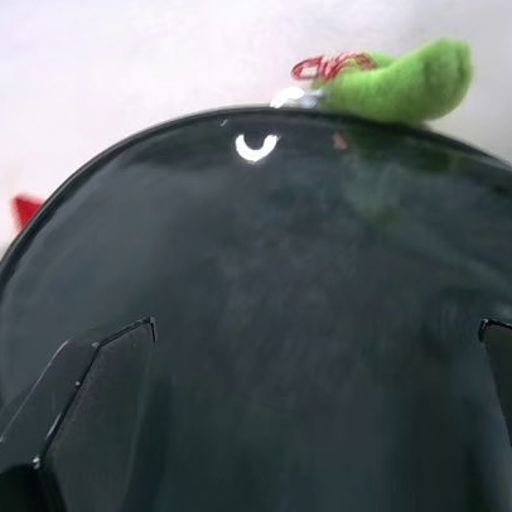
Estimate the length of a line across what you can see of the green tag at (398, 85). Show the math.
Actual size ≈ 8.1 cm
Opposite edges: (270, 103), (471, 76)
Apparent size = √((471 − 270)² + (103 − 76)²) = 203 px
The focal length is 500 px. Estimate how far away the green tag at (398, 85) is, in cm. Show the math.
Depth = focal length × actual size / apparent size = 500 × 8.1 / 203 = 20.0 cm
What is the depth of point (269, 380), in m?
0.123
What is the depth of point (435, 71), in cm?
17.8
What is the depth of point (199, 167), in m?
0.167
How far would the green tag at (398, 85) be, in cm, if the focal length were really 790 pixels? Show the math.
Depth = focal length × actual size / apparent size = 790 × 8.1 / 203 = 31.5 cm
